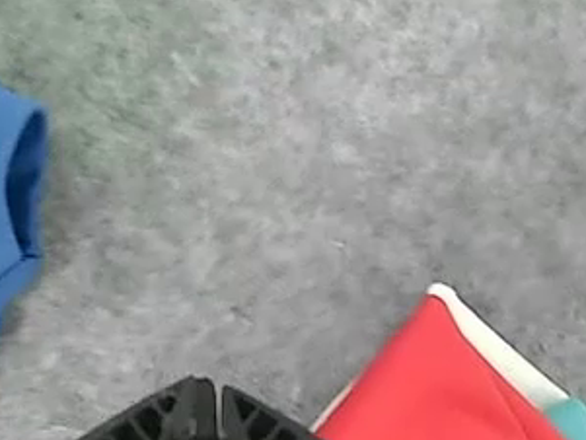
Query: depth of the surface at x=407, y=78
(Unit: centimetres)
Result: around 26.1 centimetres
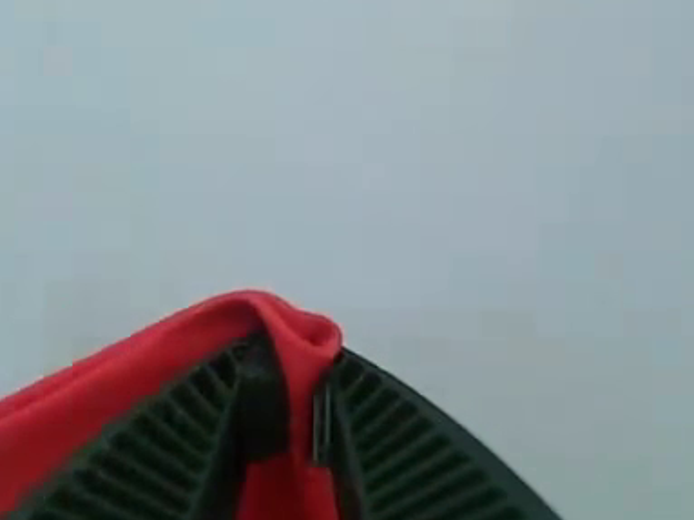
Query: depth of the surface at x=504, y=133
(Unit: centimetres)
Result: around 36.0 centimetres
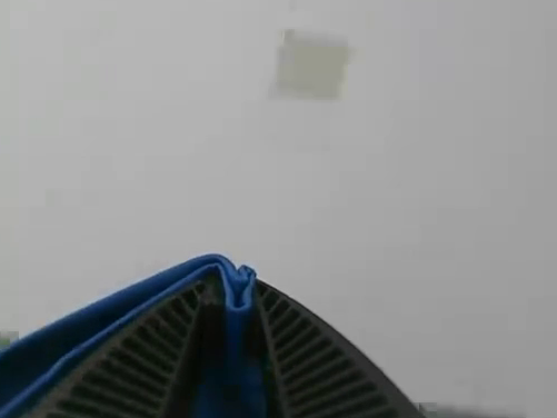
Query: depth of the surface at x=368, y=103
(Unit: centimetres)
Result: around 43.2 centimetres
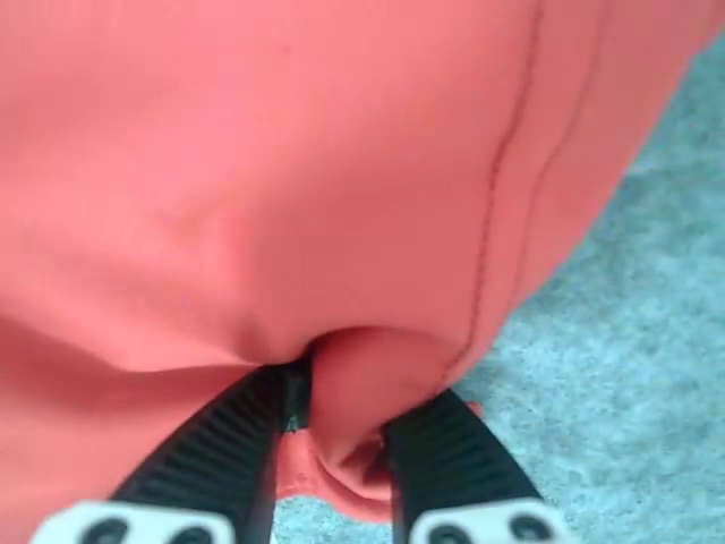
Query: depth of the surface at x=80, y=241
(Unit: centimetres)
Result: around 11.8 centimetres
